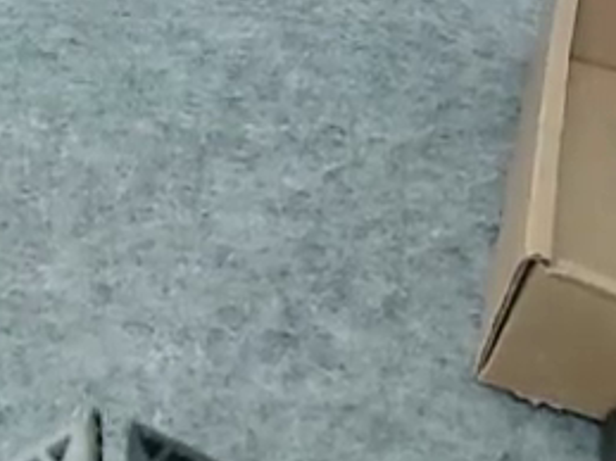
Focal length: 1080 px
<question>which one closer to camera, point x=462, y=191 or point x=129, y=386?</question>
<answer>Point x=129, y=386.</answer>
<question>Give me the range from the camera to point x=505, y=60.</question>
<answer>337 millimetres.</answer>
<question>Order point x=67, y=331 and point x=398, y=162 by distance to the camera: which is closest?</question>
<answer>Point x=67, y=331.</answer>
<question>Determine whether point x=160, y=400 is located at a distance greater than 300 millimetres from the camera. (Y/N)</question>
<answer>N.</answer>
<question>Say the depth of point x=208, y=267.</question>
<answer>252 millimetres.</answer>
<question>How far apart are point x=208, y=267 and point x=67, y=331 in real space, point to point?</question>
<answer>39 millimetres.</answer>
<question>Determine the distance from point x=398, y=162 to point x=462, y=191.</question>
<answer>18 millimetres.</answer>
